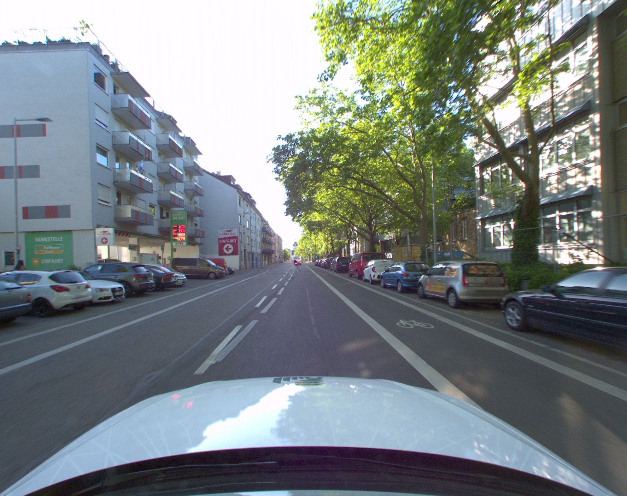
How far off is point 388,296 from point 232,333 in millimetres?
7221

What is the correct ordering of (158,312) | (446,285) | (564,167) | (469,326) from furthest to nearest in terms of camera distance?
1. (564,167)
2. (446,285)
3. (158,312)
4. (469,326)

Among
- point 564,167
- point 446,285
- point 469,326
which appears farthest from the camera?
point 564,167

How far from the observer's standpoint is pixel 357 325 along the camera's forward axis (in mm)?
6841

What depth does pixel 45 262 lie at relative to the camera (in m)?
20.0

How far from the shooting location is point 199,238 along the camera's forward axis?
141ft

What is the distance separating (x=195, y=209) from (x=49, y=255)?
18844 millimetres

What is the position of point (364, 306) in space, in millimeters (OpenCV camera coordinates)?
(1513, 1786, 9470)

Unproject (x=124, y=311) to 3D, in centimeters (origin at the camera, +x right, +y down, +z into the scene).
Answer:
(-639, 209, 982)

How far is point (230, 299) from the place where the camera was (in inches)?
447

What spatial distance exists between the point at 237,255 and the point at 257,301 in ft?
120

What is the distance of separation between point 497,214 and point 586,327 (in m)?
18.3

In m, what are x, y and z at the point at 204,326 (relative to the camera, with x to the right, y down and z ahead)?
(-2.49, 1.77, 6.74)

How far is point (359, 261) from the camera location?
2286 cm

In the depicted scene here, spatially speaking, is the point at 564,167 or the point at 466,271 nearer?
the point at 466,271

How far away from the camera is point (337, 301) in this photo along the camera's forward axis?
10584 millimetres

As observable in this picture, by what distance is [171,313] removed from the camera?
29.1 ft

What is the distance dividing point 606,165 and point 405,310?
41.2 ft

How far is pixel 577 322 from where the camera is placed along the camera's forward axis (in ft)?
17.3

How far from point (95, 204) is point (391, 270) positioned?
20.4 m

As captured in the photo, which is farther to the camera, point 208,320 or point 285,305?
point 285,305

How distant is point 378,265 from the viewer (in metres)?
18.5

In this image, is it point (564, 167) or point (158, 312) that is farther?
point (564, 167)
